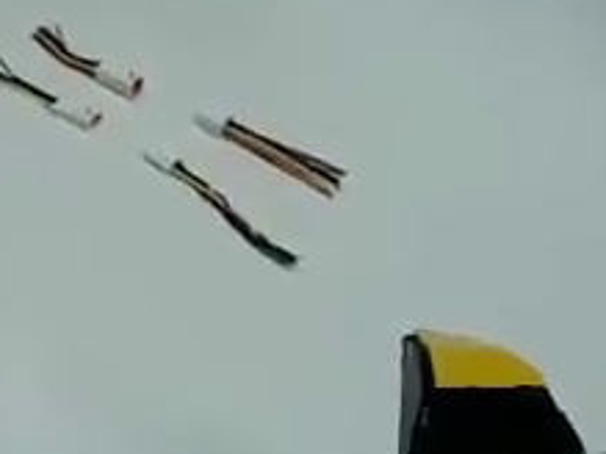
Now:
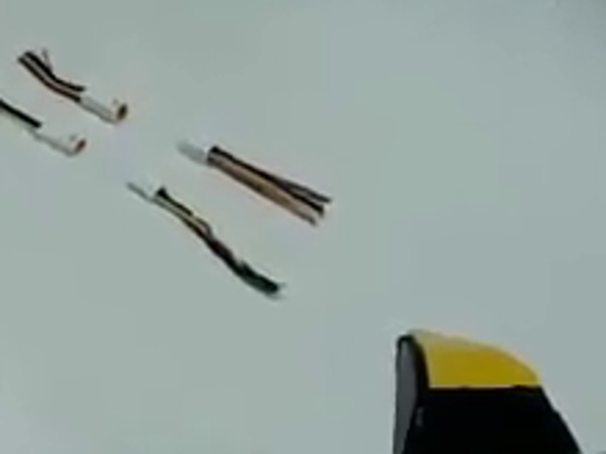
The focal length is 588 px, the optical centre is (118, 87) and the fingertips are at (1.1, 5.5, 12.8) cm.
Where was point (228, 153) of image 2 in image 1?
[244, 126]
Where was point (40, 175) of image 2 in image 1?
[54, 150]
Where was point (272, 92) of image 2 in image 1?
[285, 67]
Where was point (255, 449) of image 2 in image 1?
[271, 423]
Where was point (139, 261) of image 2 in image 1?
[153, 234]
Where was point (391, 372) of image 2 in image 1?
[397, 370]
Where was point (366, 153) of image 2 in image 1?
[378, 128]
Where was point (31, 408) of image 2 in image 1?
[40, 383]
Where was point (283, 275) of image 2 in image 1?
[300, 246]
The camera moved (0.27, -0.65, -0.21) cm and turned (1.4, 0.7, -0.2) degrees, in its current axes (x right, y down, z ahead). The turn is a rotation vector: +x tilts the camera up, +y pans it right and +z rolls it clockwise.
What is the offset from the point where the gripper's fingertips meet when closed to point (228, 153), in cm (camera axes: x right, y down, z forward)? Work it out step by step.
Same point in image 1: (244, 126)
Lens distortion: too large to triangulate
Estimated depth ≈ 29.7 cm
Right of the camera ≈ 5.7 cm
Down from the camera ≈ 3.4 cm
Offset = (right, down, depth) − fingertips = (5.7, 3.4, 29.7) − (1.1, 5.5, 12.8) = (4.6, -2.1, 16.9) cm
Is that point where the fingertips would close? no
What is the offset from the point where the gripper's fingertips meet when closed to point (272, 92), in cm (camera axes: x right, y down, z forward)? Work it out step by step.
Same point in image 1: (285, 67)
Lens distortion: too large to triangulate
Estimated depth ≈ 34.4 cm
Right of the camera ≈ 9.2 cm
Down from the camera ≈ 0.3 cm
Offset = (right, down, depth) − fingertips = (9.2, 0.3, 34.4) − (1.1, 5.5, 12.8) = (8.1, -5.2, 21.6) cm
Is that point where the fingertips would close? no
